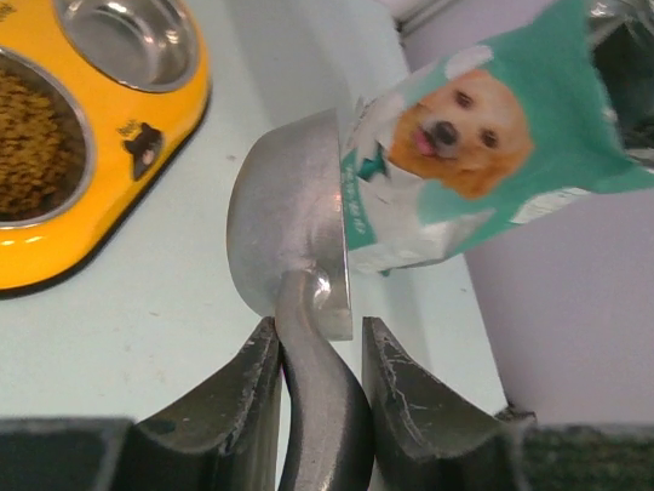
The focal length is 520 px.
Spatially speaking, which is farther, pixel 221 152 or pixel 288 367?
pixel 221 152

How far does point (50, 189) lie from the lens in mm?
402

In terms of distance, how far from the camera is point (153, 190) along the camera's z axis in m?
0.487

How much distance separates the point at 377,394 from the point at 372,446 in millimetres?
12

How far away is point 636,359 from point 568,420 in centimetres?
15.1

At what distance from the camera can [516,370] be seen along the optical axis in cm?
88.2

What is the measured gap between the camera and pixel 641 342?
74.9 cm

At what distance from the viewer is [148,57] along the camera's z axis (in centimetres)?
51.9

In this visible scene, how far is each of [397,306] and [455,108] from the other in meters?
0.332

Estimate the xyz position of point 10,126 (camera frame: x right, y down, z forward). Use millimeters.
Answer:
(-229, -86, 379)

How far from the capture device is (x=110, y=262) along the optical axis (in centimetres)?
44.0

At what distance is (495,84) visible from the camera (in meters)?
0.408

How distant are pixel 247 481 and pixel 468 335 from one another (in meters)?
0.769

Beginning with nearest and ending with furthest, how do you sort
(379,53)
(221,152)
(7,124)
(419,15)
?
(7,124)
(221,152)
(379,53)
(419,15)

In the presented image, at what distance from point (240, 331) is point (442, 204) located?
229 millimetres

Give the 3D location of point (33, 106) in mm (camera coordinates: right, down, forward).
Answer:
(-222, -105, 398)

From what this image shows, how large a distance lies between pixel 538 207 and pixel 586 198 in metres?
0.440

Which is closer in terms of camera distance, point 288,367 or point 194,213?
point 288,367

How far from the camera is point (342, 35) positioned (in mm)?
789

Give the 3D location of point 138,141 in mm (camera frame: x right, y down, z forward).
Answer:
(-157, -87, 439)

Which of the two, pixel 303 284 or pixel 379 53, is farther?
pixel 379 53

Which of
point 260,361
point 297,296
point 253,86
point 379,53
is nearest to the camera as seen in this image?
point 260,361

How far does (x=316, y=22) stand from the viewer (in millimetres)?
751
